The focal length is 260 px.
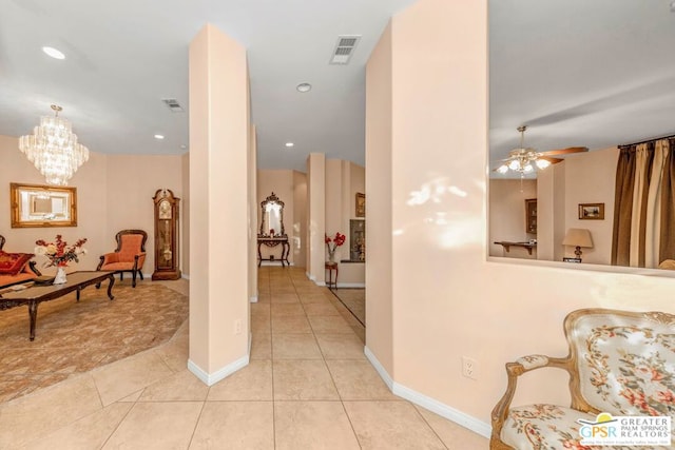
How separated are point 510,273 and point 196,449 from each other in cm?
213

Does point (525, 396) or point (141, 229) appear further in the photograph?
point (141, 229)

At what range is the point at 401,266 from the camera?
77.7 inches

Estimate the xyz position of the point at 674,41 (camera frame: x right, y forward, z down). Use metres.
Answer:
(2.91, 2.22, -1.58)

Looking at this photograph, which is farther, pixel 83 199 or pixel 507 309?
pixel 83 199

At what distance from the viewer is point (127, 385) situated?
2080 mm

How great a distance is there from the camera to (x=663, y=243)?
3.91m

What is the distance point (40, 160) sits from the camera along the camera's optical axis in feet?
11.3

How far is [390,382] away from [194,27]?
3277 millimetres

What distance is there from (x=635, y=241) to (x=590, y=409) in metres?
4.83

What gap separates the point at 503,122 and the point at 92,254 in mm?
8603

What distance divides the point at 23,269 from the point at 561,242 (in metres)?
10.1

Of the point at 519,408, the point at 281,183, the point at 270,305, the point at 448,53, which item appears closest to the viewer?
the point at 519,408

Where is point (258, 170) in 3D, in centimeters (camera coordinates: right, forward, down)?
(-237, 777, -165)

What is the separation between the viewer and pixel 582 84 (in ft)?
9.69

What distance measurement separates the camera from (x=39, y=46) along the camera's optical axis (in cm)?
233

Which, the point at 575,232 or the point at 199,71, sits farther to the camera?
the point at 575,232

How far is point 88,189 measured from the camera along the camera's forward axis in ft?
18.7

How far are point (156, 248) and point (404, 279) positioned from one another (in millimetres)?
6064

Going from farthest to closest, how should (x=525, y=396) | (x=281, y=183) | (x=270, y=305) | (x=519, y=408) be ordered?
(x=281, y=183), (x=270, y=305), (x=525, y=396), (x=519, y=408)

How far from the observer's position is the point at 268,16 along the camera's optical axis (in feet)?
6.63

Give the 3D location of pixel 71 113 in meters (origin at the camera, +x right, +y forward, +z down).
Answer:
(-3.84, 3.72, -1.61)

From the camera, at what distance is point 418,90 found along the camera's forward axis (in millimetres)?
1919
